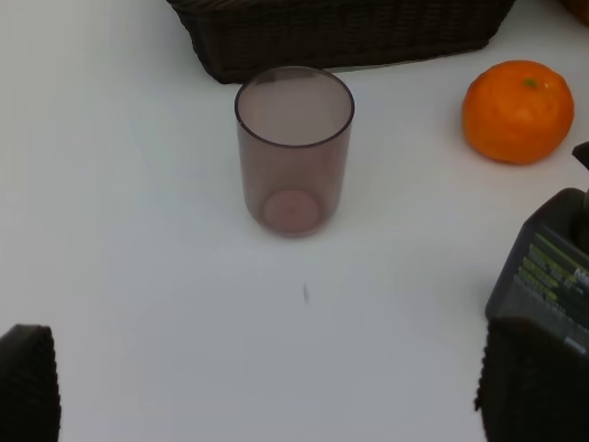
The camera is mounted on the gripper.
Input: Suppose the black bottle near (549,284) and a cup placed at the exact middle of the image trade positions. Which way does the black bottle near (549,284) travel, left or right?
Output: left
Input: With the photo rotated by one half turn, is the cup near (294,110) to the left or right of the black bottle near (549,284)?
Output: right
